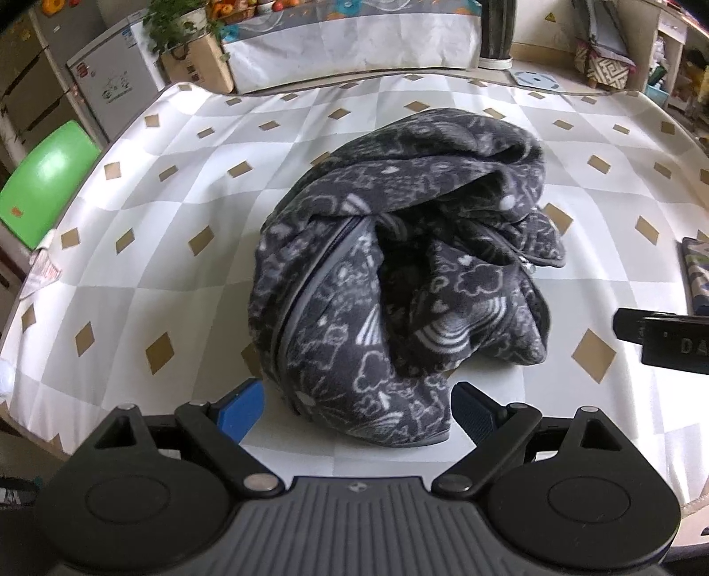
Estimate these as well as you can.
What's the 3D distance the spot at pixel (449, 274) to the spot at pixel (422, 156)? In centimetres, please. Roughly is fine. approx. 10 centimetres
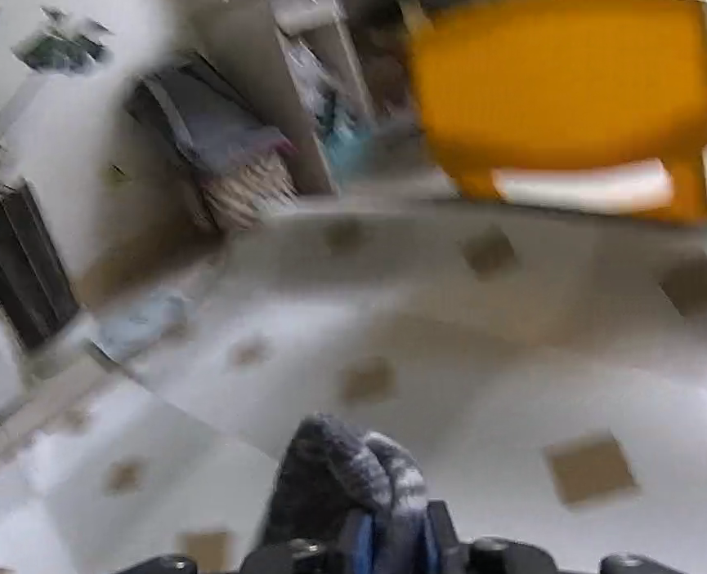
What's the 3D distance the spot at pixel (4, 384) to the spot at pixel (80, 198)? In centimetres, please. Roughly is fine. approx. 63 centimetres
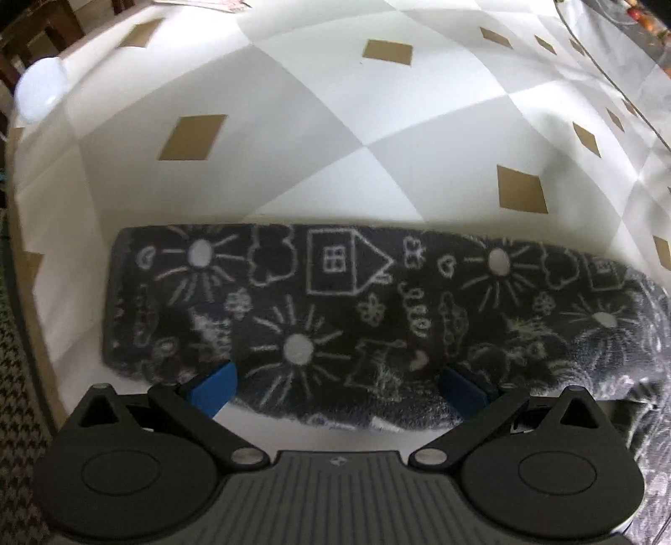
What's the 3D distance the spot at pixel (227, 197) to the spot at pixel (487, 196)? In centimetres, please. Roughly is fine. approx. 17 centimetres
